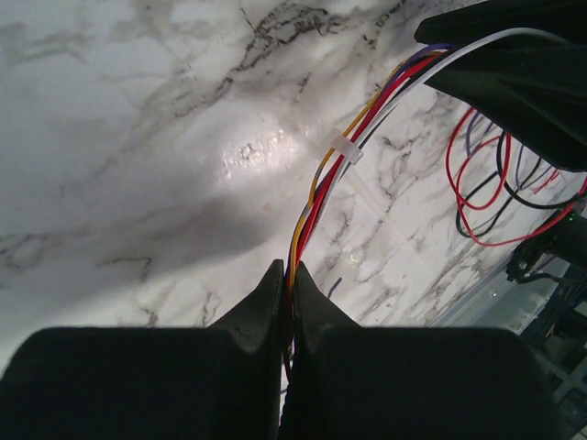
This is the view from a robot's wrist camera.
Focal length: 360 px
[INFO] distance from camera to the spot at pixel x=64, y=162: 9.5 centimeters.
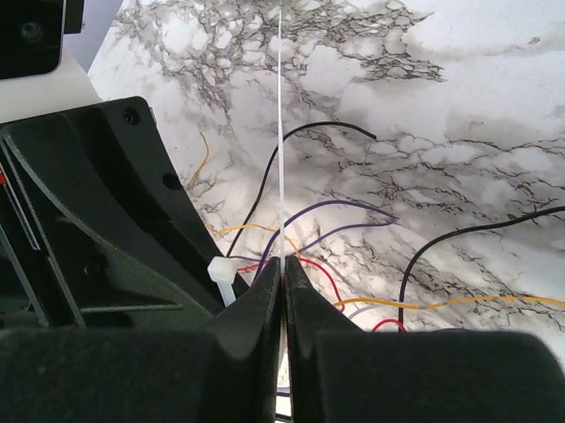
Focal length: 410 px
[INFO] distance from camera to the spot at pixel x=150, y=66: 51.7 centimeters.
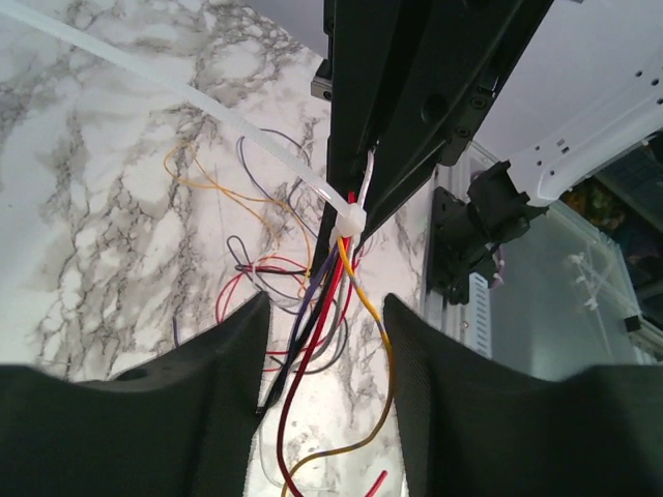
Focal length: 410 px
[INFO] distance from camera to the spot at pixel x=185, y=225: 39.6 centimeters.
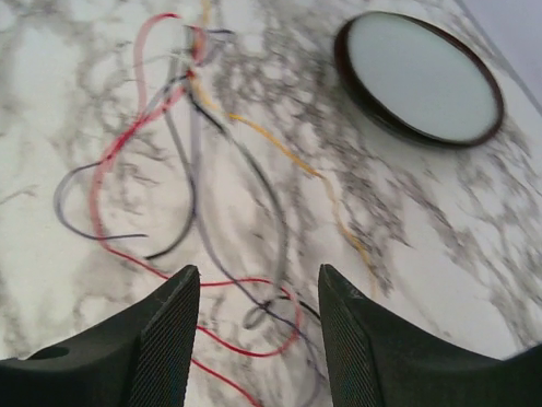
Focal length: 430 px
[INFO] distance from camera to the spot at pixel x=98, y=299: 28.5 centimeters.
